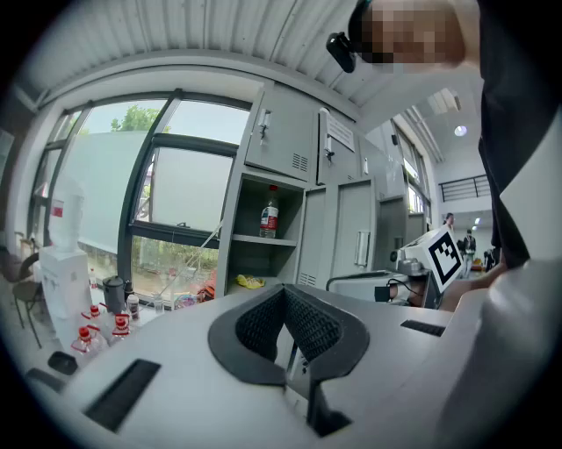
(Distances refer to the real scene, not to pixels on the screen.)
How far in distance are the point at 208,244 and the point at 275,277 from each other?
2.194ft

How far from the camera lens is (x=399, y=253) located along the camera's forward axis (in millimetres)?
167

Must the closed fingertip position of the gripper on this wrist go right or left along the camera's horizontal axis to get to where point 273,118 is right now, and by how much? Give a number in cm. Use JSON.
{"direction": "left", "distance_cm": 4.2}

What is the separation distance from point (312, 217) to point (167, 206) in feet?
4.174

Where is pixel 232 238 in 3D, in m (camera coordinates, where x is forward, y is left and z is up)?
(0.458, 0.178, -0.061)

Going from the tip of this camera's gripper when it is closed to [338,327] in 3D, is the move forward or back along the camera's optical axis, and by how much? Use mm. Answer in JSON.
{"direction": "back", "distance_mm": 56}

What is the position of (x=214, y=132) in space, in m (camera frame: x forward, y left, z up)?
(1.125, 0.687, 0.920)

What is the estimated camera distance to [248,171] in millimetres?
439

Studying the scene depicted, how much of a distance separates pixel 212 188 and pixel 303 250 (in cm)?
103.1

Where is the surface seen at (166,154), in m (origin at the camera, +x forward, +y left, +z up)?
(0.988, 1.148, 0.674)

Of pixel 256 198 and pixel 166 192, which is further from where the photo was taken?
pixel 166 192

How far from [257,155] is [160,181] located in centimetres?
122.1

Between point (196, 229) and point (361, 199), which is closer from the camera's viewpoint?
point (361, 199)

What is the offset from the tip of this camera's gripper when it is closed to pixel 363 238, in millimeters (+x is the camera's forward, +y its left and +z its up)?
(216, -213, 8)

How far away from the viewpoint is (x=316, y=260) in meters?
0.426

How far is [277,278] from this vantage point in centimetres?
67.5

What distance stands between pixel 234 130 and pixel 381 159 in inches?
54.49

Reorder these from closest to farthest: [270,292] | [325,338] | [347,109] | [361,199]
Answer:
[325,338], [270,292], [361,199], [347,109]

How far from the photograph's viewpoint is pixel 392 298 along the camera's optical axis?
12.3cm

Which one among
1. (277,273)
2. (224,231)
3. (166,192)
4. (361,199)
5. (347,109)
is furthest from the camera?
(347,109)

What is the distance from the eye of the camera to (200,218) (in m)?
1.067

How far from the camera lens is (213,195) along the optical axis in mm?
1110

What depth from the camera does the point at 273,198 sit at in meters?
0.554

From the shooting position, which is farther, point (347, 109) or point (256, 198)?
point (347, 109)

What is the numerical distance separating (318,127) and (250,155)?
1.329 feet

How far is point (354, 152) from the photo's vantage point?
24.99 inches

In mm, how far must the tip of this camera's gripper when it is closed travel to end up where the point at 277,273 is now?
617
